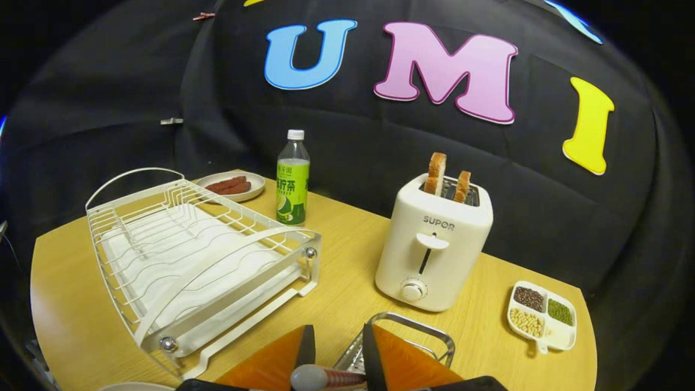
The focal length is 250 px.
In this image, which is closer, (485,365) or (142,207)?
(485,365)

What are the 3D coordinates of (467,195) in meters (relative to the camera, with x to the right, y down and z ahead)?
(0.174, -0.005, 0.329)

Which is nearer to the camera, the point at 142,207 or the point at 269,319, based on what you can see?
the point at 269,319

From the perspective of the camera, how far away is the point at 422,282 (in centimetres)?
27.6

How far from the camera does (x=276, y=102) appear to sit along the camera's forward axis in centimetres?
70.3

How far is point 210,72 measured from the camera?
0.776 m

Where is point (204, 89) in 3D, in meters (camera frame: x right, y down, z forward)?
(-0.575, -0.533, 0.810)

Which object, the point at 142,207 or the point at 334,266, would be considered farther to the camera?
the point at 142,207

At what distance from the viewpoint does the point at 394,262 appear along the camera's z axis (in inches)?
11.61

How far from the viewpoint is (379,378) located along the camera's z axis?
72 mm

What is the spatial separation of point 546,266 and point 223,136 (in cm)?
119.2

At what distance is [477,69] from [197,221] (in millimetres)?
738

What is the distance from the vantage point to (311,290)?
0.313 m

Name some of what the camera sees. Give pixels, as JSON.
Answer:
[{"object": "wooden table", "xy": [81, 304]}]

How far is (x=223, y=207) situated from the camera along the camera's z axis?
1.654ft

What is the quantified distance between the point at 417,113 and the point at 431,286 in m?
0.466

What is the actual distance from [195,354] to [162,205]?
17.26 inches

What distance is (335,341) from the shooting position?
22.8 cm
